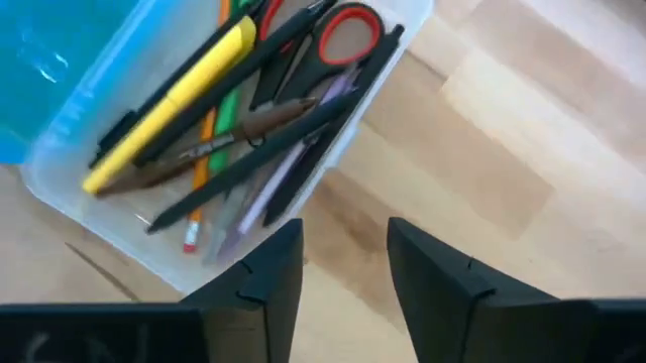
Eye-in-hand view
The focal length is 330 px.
Prompt: how far do I still have to push forward to be even with the yellow marker at x=173, y=96
[cm]
Response: In the gripper's forward direction, the gap from the tips to the yellow marker at x=173, y=96 measures 9.4 cm.

Prompt: What is the distance that the fingertips are from the orange pencil at x=200, y=162? [cm]
Response: Distance from the fingertips to the orange pencil at x=200, y=162: 12.3 cm.

Prompt: Work out how far the gripper fingertips are from the green marker at x=229, y=113. [cm]
Response: From the fingertips, the distance to the green marker at x=229, y=113 comes to 12.2 cm.

Prompt: Which way should you move, and how far in each direction, so you point directly at the yellow marker at x=173, y=96? [cm]
Response: For the TCP to aim directly at the yellow marker at x=173, y=96, the required in-plane correction is 9.5 cm to the left and 3.6 cm up.

